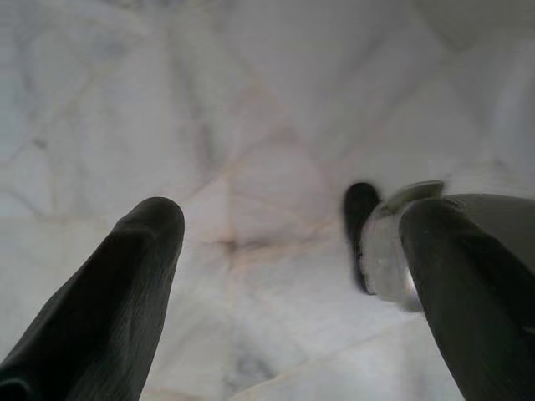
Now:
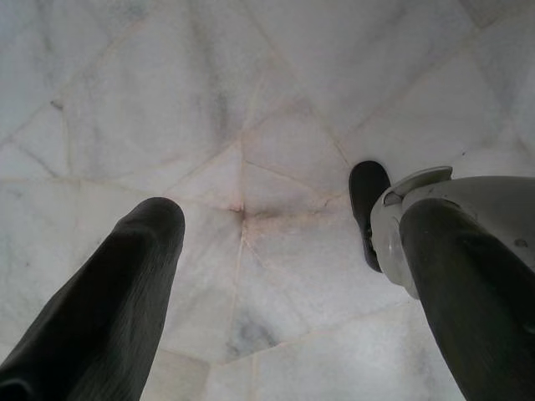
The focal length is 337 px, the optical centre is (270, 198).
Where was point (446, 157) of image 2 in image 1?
[432, 179]
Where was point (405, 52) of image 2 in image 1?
[384, 78]
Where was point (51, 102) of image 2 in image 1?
[33, 140]
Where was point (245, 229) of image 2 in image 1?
[235, 260]
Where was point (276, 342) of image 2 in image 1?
[273, 375]
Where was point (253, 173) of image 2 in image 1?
[241, 203]
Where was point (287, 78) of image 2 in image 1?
[270, 108]
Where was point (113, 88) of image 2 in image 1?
[96, 124]
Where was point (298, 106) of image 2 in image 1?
[282, 135]
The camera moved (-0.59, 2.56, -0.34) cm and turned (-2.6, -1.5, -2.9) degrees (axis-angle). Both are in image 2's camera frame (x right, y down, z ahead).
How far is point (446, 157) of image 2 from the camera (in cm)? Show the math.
Same point in image 1: (432, 179)
Lens distortion: small
Corrected for the turn = (432, 179) rotated by (2.6, 1.5, 2.9) degrees = (445, 172)
Shift in y = 172 − 157 = 15 px
Pixels from centre = 172 − 198 = -26 px
Depth = (focal length × move down − pixels from centre × move ahead) ÷ shift = (337 × 2.56 − (-26) × (-0.34)) ÷ 15 = (862.72 − 8.84) ÷ 15 = 853.88 ÷ 15 = 56.9 cm
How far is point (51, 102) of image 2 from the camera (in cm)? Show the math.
Same point in image 1: (33, 140)
Lens distortion: small
Corrected for the turn = (33, 140) rotated by (2.6, 1.5, 2.9) degrees = (47, 114)
Shift in y = 114 − 102 = 12 px
Pixels from centre = 114 − 198 = -84 px
Depth = (focal length × move down − pixels from centre × move ahead) ÷ shift = (337 × 2.56 − (-84) × (-0.34)) ÷ 12 = (862.72 − 28.56) ÷ 12 = 834.16 ÷ 12 = 69.5 cm
